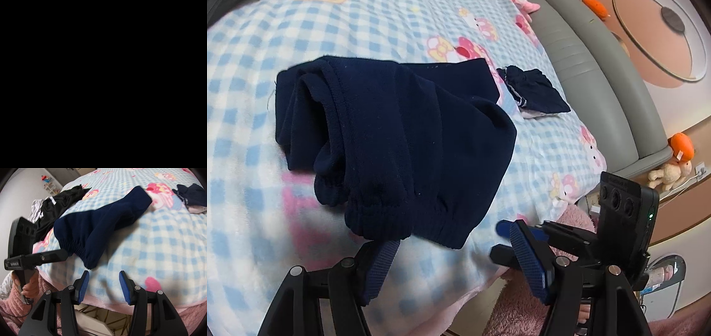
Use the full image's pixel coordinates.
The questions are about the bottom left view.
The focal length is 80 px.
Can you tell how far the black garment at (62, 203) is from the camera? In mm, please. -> 379 mm
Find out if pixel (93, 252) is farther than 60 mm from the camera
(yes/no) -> yes
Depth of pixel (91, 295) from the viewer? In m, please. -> 0.150 m
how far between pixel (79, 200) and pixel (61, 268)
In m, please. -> 0.374 m
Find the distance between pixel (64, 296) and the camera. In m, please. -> 0.061 m
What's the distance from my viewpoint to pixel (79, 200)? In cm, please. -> 36.6 cm
